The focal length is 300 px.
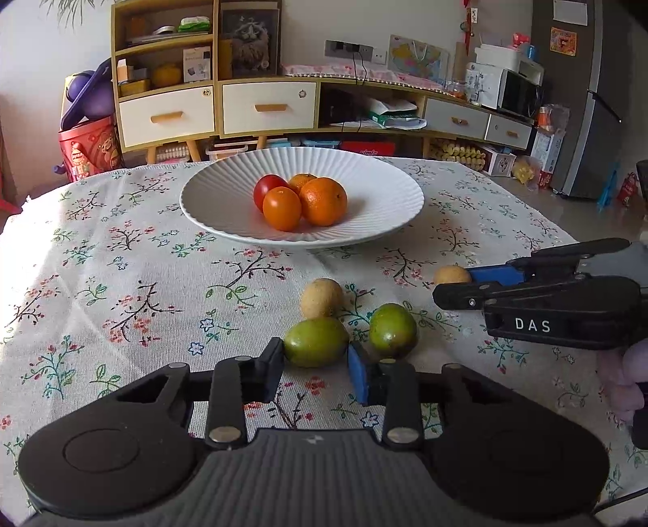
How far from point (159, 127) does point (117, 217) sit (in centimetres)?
86.1

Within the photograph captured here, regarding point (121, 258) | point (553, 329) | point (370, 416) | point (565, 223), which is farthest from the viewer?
point (565, 223)

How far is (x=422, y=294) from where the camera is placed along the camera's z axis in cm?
20.8

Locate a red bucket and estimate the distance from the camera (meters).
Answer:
[89, 152], 0.821 meters

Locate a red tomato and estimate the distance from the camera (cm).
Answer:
(267,187), 24.8 cm

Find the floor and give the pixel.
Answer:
(587, 211)

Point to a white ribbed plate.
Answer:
(227, 227)

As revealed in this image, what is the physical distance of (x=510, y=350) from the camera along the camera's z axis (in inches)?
6.67

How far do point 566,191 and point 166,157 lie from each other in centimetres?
231.9

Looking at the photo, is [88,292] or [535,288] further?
[88,292]

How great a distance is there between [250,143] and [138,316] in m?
1.103

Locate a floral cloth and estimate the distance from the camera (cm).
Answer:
(122,264), 20.6 cm

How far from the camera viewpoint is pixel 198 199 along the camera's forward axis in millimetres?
231

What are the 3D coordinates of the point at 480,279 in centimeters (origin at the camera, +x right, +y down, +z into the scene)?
(12.1, 0.1, 19.8)

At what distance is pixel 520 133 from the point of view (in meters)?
1.408

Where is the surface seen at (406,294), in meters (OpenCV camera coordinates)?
(0.064, 0.012, 0.206)

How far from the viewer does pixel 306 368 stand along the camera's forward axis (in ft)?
0.513

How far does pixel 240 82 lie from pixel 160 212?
88.4 centimetres

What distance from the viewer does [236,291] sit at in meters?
0.196

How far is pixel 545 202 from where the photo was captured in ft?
4.498

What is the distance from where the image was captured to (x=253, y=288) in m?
0.199
